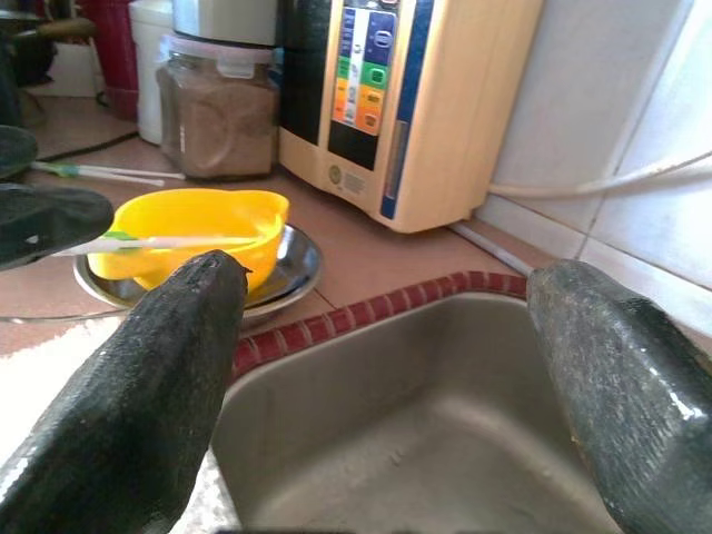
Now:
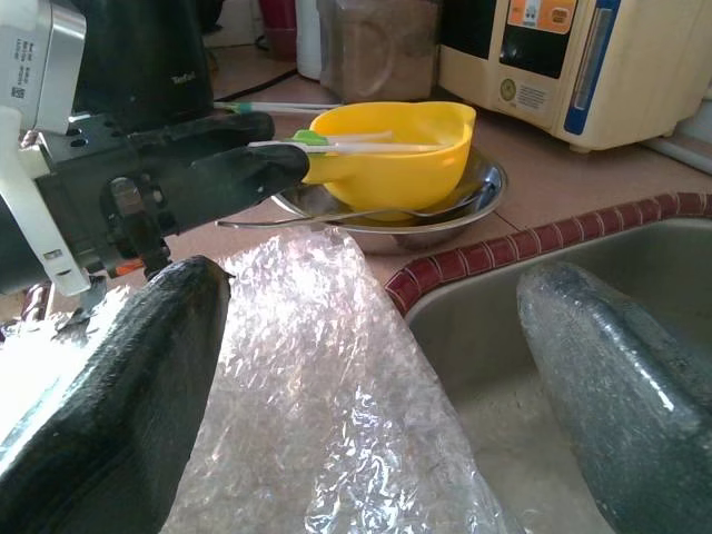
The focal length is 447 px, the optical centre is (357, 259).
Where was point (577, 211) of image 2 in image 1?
[388, 289]
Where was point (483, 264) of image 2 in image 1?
[300, 342]
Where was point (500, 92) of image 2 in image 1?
[328, 176]
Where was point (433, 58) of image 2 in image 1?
[272, 138]
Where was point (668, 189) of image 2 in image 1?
[461, 268]
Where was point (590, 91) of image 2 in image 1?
[397, 184]
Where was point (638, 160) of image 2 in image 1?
[441, 241]
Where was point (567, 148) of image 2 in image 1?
[386, 229]
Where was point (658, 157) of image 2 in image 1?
[458, 238]
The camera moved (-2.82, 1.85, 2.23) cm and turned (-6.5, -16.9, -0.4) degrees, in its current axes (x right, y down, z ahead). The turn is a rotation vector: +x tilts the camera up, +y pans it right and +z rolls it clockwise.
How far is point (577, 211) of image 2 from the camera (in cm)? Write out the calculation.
Match in image 1: (388, 289)
Lens distortion: small
Corrected for the turn = (388, 289) rotated by (6.5, 16.9, 0.4) degrees = (527, 239)
Shift in x = 527 − 577 = -50 px
Pixels from centre = 527 − 357 = 170 px
Depth = (focal length × move right − pixels from centre × move ahead) ÷ shift = (447 × (-2.82) − 170 × 2.23) ÷ (-50) = (-1260.54 − 379.1) ÷ (-50) = -1639.64 ÷ (-50) = 32.8 cm
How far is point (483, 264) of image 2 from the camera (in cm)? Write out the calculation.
Match in image 1: (300, 342)
Lens distortion: small
Corrected for the turn = (300, 342) rotated by (6.5, 16.9, 0.4) degrees = (432, 290)
Shift in x = 432 − 483 = -51 px
Pixels from centre = 432 − 357 = 75 px
Depth = (focal length × move right − pixels from centre × move ahead) ÷ shift = (447 × (-2.82) − 75 × 2.23) ÷ (-51) = (-1260.54 − 167.25) ÷ (-51) = -1427.79 ÷ (-51) = 28.0 cm
